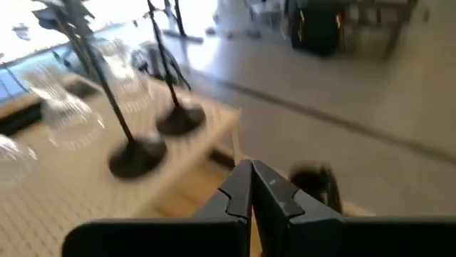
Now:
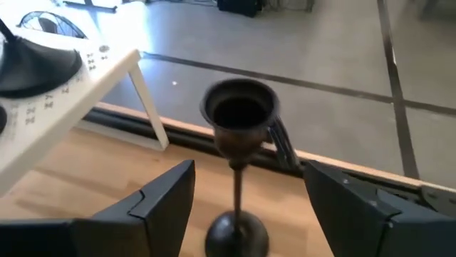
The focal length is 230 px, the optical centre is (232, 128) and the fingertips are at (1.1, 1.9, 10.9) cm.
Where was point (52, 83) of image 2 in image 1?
[190, 129]
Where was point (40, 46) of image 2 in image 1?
[188, 108]
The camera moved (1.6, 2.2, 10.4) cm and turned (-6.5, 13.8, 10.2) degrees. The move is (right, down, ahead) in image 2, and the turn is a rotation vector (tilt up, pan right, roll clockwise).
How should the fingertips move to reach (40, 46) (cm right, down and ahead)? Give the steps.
Same point in image 1: (188, 108)
Lens distortion: small
Without the rotation = (188, 108) rotated by (6.5, -13.8, -10.2) degrees = (120, 93)
Shift in x = 120 − 40 = 80 px
Pixels from centre = 120 − 232 = -112 px
Depth = (focal length × move right − pixels from centre × move ahead) ÷ shift = (230 × 1.6 − (-112) × 10.4) ÷ 80 = (368 − (-1164.8)) ÷ 80 = 1532.8 ÷ 80 = 19.2 cm
Right of the camera ≈ -16.3 cm
Down from the camera ≈ -6.9 cm
Offset = (right, down, depth) − fingertips = (-16.3, -6.9, 19.2) − (1.1, 1.9, 10.9) = (-17.4, -8.8, 8.3) cm
Between the fingers? no
